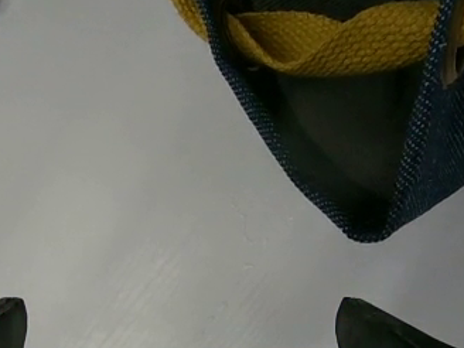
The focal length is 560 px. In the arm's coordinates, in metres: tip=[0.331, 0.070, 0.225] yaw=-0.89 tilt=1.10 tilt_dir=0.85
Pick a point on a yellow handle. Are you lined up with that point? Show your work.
Yellow handle: pixel (364, 36)
Where the gripper would land, going straight down: (293, 334)
Gap right in the picture ≈ 0.053 m
Gap up in the picture ≈ 0.064 m
Picture right, in the arm's axes = (cos(yaw), sin(yaw)) = (cos(-0.89), sin(-0.89)) = (0.629, -0.777)
Picture up, in the arm's axes = (-sin(yaw), cos(yaw)) = (0.777, 0.629)
Move = gap right * picture right + gap up * picture up = 0.053 * (0.629, -0.777) + 0.064 * (0.777, 0.629) = (0.083, -0.001) m
Target = tip + move = (0.331, 0.070) + (0.083, -0.001) = (0.414, 0.069) m
Distance to move = sqrt(0.083^2 + (-0.001)^2) = 0.083 m
Lined up (within 0.02 m)? 0.083 >= 0.02, so no
